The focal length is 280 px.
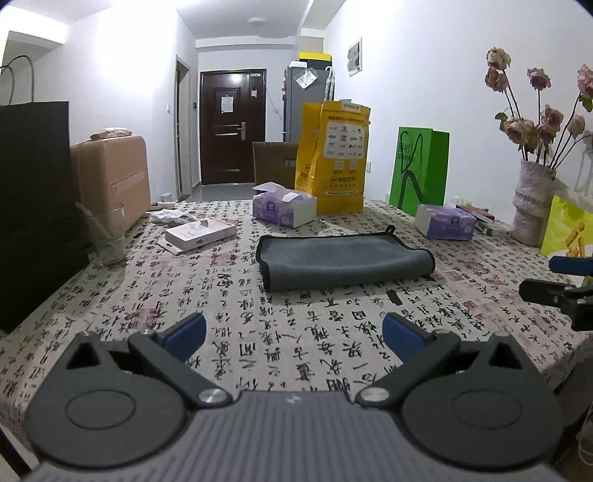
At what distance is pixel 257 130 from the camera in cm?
440.7

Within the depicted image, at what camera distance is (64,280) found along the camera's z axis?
1.192 ft

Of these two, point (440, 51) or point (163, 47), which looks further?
point (163, 47)

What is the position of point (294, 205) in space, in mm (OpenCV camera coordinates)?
(-2, -93, 622)

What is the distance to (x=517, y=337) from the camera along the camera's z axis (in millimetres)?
278

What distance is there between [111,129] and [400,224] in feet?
2.531

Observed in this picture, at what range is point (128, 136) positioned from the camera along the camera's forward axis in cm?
56.2

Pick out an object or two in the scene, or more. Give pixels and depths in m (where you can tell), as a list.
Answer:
- dark door (231, 128): 4.354 m
- tablecloth (259, 326): 0.323 m
- grey fridge (302, 100)
- tan suitcase (115, 178): 0.489 m

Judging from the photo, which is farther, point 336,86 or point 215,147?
point 215,147

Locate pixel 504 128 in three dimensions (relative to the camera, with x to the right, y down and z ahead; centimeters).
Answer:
(53.5, -30.4, 51.0)

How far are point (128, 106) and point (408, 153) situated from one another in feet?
9.262

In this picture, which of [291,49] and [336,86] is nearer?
[336,86]

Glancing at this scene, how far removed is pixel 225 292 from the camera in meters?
0.391

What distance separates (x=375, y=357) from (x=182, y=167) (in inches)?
167.08

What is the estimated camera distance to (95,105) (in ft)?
6.968

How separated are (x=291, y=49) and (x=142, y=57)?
109.17 inches

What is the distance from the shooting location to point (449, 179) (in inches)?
45.41

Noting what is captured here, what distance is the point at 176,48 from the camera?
2.680 m
